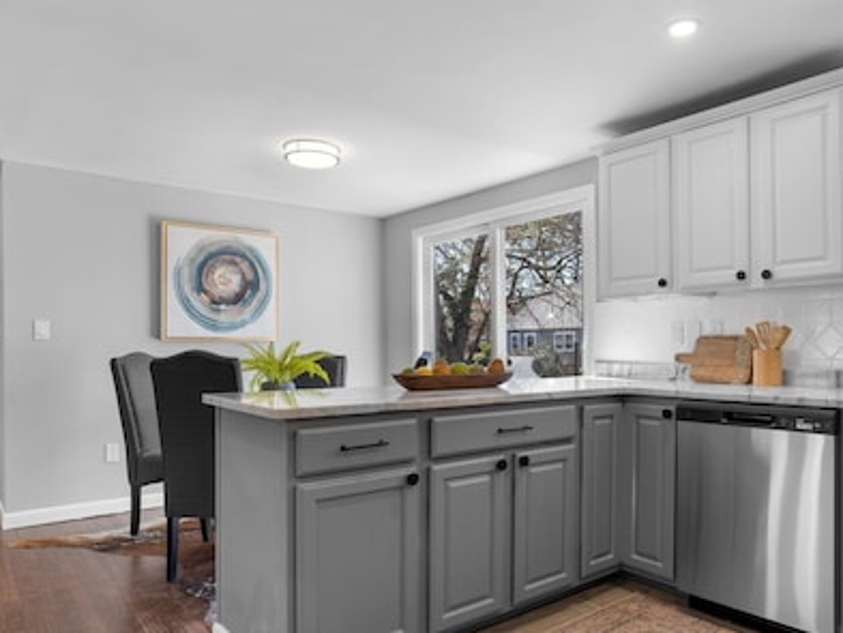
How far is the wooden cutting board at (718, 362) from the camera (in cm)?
329.7
